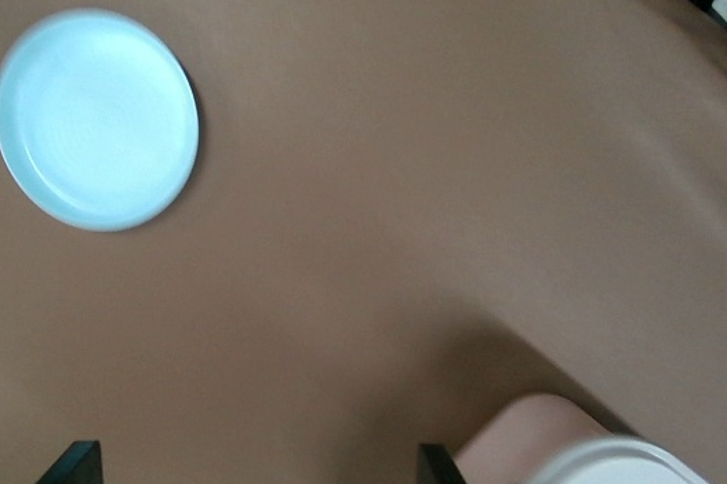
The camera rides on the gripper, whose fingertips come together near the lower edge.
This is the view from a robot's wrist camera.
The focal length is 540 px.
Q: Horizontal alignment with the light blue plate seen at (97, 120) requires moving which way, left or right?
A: left
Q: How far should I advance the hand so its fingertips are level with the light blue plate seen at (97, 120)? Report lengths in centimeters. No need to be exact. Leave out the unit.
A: 34
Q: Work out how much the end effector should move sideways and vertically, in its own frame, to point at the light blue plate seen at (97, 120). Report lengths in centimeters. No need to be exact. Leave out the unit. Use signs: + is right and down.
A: -17, -17
